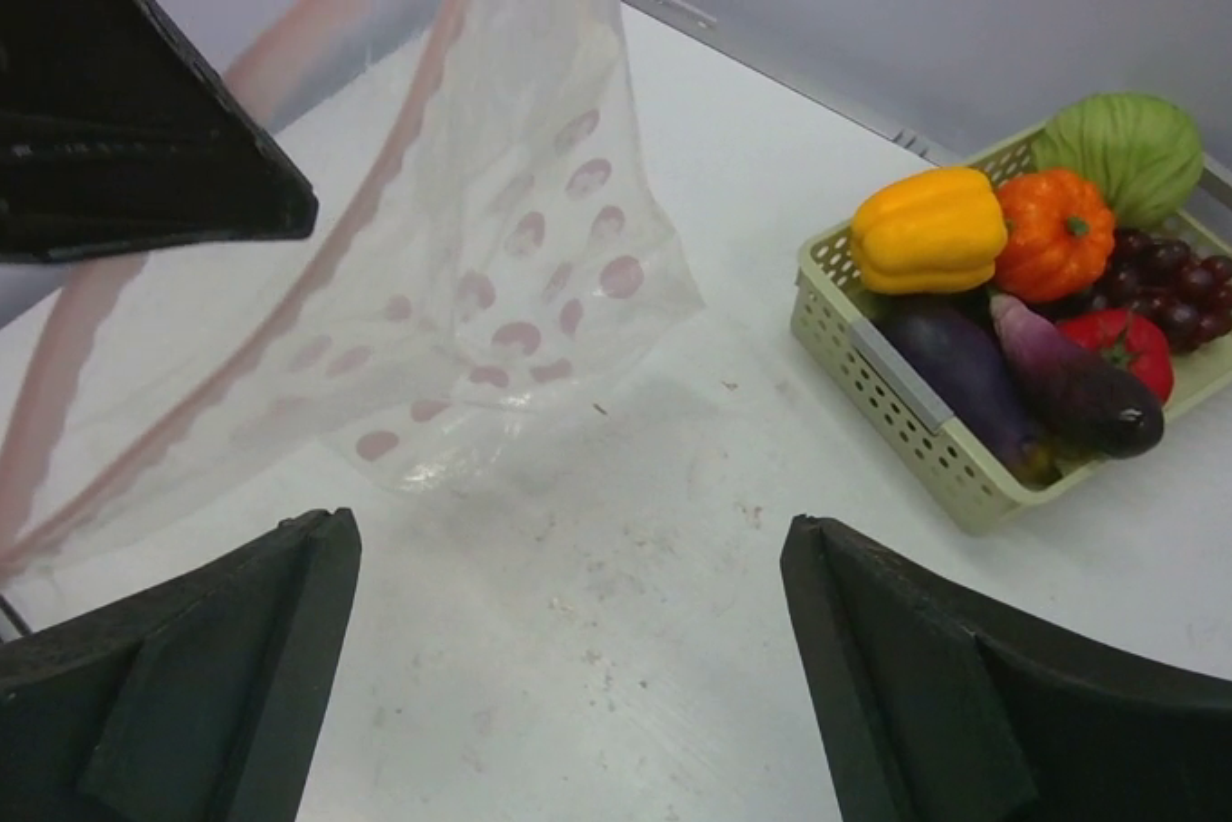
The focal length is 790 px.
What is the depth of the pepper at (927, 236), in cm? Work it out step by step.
Real size ≈ 7.2 cm
Opposite edges: (910, 177), (943, 292)
Size in pixels = √((943 - 910)² + (292 - 177)²) = 120 px
Distance from the camera = focal length · real size / size in pixels = 790 · 7.2 / 120 = 47.4 cm
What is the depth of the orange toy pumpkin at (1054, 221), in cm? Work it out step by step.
Real size ≈ 8.1 cm
Opposite edges: (1052, 298), (1057, 168)
Size in pixels = √((1057 - 1052)² + (298 - 168)²) = 130 px
Distance from the camera = focal length · real size / size in pixels = 790 · 8.1 / 130 = 49.2 cm
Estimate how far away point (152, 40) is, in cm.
15.7
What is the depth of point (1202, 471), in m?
0.511
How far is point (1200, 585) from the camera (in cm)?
47.5
